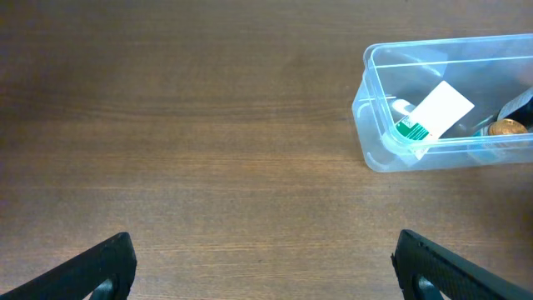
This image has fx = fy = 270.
The container at (x=484, y=65) is at a depth of 352 mm.
Taken left-right from the claw, the container at (x=484, y=65) is located 286 mm right.
